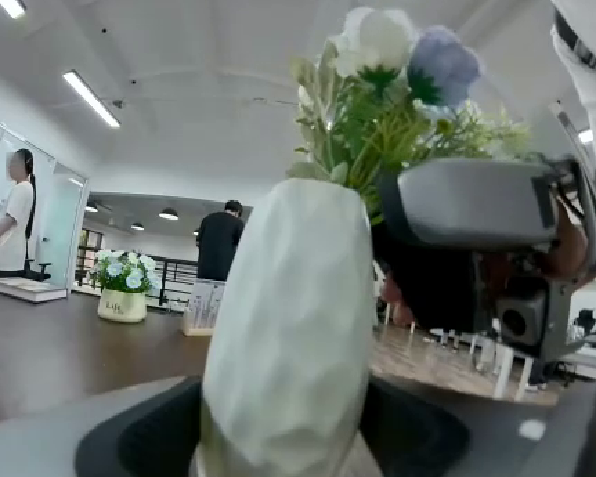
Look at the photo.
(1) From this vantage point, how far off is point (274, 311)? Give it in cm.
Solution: 7.4 centimeters.
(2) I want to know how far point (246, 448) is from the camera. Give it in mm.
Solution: 57 millimeters.
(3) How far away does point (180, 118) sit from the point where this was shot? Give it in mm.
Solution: 3386 millimeters.
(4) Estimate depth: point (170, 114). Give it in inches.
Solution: 128.6 inches.
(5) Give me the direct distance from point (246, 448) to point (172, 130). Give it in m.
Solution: 4.870 meters.
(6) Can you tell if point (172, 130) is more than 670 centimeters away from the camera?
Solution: Nope.
